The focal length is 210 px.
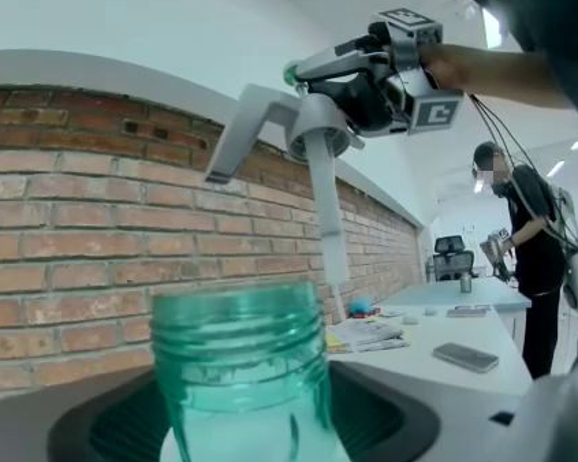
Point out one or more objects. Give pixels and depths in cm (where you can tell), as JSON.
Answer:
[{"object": "tube", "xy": [329, 222], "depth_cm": 19.1}, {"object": "bottle", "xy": [250, 461]}]

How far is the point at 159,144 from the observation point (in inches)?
17.14

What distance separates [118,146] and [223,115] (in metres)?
0.278

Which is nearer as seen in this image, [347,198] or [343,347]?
[343,347]

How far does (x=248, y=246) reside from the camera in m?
0.563

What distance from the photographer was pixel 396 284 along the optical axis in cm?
155.7

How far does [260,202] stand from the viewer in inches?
25.17

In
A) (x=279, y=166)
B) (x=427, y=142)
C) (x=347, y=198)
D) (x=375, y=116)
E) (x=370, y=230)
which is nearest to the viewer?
(x=375, y=116)

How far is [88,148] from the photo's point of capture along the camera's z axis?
307 mm

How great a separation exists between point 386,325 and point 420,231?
2414 mm

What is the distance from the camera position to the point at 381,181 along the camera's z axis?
1219 millimetres

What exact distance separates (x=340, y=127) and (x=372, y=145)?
1.233m

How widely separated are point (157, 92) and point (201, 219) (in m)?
0.322

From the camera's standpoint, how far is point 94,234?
0.291 m

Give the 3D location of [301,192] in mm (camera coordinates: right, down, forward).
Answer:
(49, -153, 818)

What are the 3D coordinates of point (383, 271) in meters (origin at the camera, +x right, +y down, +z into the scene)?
(0.642, 0.257, 1.350)

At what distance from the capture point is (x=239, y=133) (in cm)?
15.2

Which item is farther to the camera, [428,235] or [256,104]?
[428,235]
